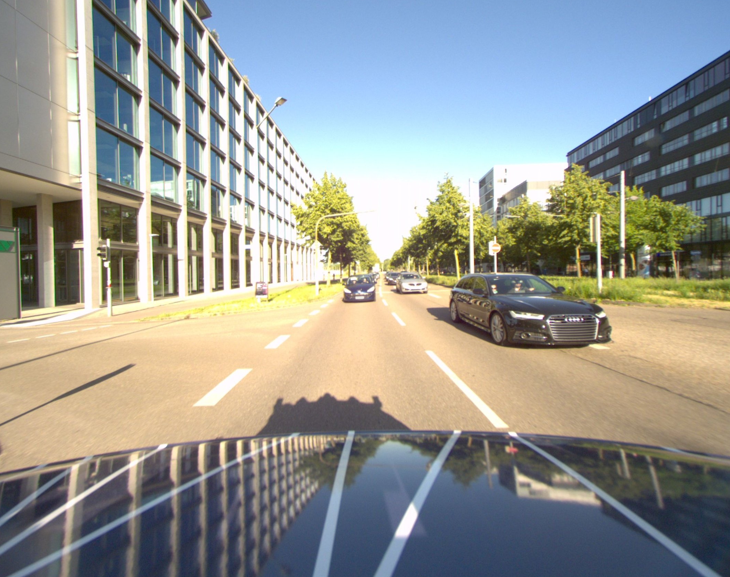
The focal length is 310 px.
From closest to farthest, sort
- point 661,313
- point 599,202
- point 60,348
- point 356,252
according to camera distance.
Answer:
point 60,348 → point 661,313 → point 599,202 → point 356,252

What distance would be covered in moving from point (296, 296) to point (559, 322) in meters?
16.6

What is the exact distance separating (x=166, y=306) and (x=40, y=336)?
8997mm

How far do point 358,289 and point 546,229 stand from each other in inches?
1002

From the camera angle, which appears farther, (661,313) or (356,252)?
(356,252)

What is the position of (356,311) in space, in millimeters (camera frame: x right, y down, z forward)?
(-390, 987, 13850)

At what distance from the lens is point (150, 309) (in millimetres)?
16937

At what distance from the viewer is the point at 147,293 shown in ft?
68.2

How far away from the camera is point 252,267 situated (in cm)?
4255

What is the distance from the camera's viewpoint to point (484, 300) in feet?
24.8

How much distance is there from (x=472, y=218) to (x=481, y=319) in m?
20.2

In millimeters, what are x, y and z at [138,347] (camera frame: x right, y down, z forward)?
(-5581, 1449, 7558)

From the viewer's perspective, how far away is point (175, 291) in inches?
1164

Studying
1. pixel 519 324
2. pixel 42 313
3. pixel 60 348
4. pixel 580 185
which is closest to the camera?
pixel 519 324

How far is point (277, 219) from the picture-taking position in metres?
46.9

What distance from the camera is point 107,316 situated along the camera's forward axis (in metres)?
14.5

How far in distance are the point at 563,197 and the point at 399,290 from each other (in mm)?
18823

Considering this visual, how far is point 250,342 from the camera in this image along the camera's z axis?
788cm

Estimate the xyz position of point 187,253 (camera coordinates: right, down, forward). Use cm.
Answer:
(-1464, -292, 2501)

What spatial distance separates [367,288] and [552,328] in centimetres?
1190

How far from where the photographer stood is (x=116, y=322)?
12.8m

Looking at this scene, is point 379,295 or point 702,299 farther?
point 379,295

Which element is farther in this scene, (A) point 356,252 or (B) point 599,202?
(A) point 356,252
